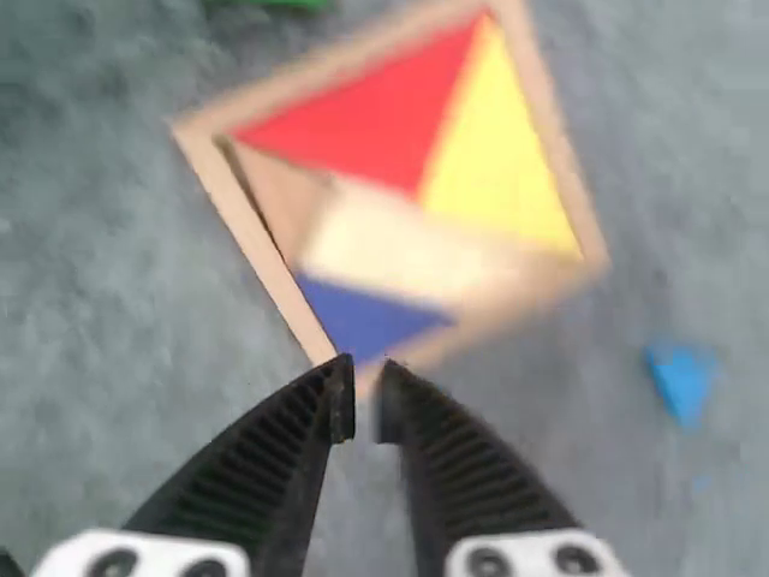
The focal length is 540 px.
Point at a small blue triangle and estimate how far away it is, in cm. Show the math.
Location: (681, 379)
Edge pixels: (667, 409), (683, 347)
Size in pixels = sqrt((683 - 667)^2 + (409 - 347)^2) = 64 px
Real size ≈ 2.9 cm
Depth = focal length * real size / size in pixels = 540 * 2.9 / 64 = 24.5 cm
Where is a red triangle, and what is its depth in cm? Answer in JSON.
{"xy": [362, 120], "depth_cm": 19.2}
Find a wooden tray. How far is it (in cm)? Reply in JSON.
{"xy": [246, 235], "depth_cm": 19.5}
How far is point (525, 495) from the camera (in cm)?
8.7
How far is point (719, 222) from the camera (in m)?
0.232
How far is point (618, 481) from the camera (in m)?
0.258
